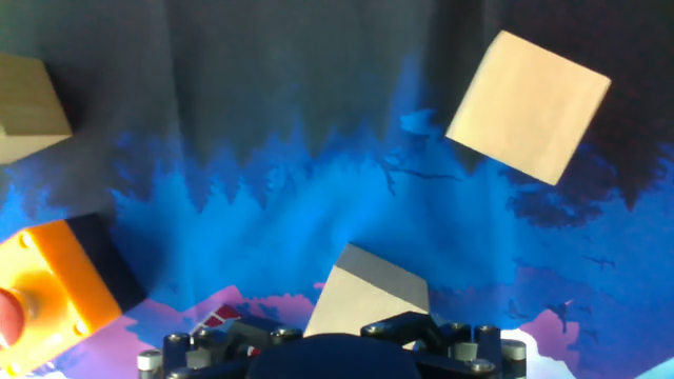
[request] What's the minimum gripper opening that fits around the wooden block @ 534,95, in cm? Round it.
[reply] 6
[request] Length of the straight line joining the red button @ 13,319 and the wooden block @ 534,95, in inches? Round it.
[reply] 12
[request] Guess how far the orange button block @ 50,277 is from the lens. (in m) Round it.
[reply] 0.29
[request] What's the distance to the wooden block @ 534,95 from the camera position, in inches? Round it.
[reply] 10
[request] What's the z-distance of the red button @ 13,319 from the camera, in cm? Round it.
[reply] 27
